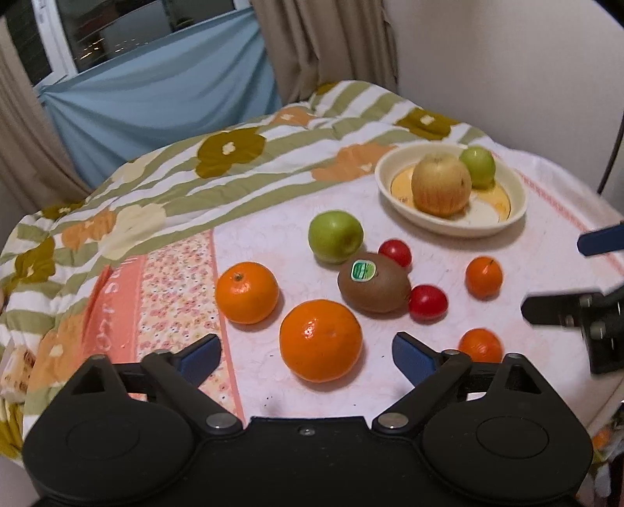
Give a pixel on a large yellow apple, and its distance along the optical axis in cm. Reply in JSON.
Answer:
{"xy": [440, 183], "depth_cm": 27.4}

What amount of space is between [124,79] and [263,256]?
1.397m

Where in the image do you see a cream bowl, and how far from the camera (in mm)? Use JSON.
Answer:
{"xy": [507, 187], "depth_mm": 312}

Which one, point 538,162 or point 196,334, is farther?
point 538,162

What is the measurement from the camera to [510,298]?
0.747 ft

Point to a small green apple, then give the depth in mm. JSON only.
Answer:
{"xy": [477, 166], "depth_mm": 305}

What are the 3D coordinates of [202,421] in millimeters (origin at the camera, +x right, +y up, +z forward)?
(-25, -36, 60)

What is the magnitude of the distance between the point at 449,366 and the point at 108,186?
4.631ft

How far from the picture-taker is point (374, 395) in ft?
0.664

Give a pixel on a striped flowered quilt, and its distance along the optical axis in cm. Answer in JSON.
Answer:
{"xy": [233, 171], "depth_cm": 84.2}

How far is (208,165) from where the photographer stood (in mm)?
895

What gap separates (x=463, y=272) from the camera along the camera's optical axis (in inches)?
10.24

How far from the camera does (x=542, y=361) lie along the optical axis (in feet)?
0.589

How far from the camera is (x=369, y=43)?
1118 mm

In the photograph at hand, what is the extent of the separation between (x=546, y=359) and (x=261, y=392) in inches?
9.78

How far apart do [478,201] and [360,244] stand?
178mm

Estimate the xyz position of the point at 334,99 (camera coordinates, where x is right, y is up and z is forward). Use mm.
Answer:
(114, 716, 1059)

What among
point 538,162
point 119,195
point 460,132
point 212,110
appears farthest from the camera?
point 212,110

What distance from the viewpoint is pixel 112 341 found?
27.5cm

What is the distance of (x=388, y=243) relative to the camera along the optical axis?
0.270 metres

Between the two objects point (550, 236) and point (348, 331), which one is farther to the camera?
point (550, 236)

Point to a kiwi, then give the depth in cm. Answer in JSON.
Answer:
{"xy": [374, 284], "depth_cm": 23.0}
